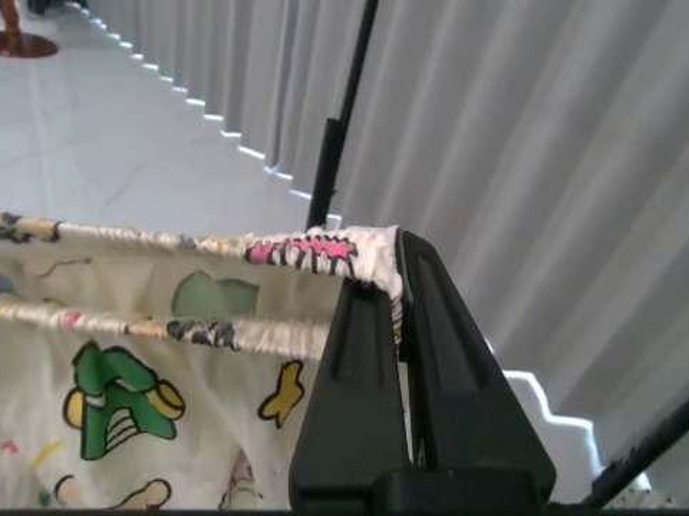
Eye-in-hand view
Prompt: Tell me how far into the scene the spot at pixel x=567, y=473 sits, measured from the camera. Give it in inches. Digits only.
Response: 49.3

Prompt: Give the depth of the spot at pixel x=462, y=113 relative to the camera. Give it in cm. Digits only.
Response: 135.4

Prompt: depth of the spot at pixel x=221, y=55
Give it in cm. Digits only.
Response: 213.4

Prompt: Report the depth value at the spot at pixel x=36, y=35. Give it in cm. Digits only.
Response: 266.0

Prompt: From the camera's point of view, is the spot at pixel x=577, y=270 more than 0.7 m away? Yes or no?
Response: Yes.

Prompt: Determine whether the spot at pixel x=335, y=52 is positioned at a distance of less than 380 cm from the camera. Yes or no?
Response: Yes.

